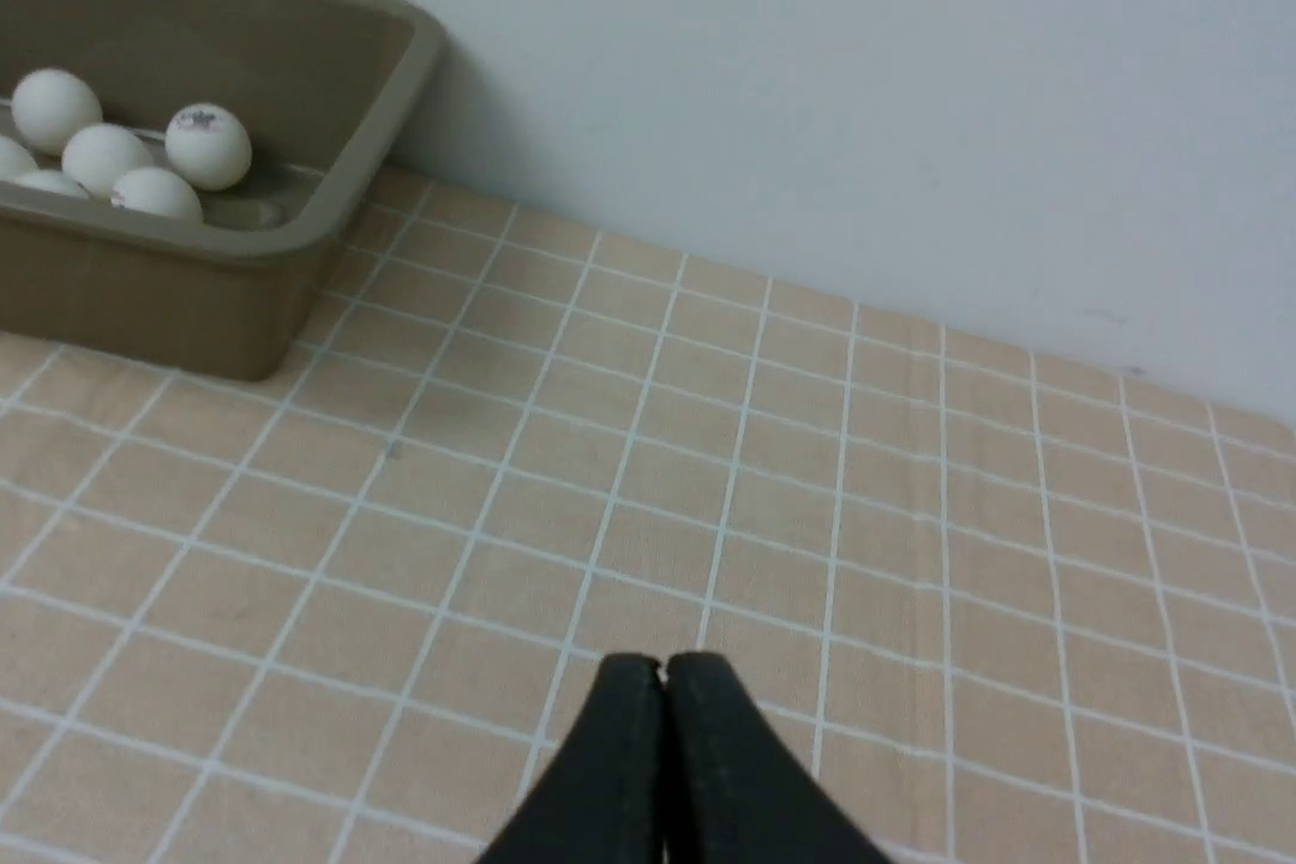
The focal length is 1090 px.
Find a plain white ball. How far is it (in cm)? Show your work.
Location: (105, 151)
Opposite edges: (72, 179), (133, 134)
Size in pixels = √((133 − 72)² + (179 − 134)²) = 76 px
Real size ≈ 3.4 cm
Distance from the camera = focal length × real size ÷ size in pixels = 1090 × 3.4 ÷ 76 = 48.8 cm
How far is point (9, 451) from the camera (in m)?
0.411
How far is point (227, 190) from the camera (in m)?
0.546
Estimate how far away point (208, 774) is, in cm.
33.8
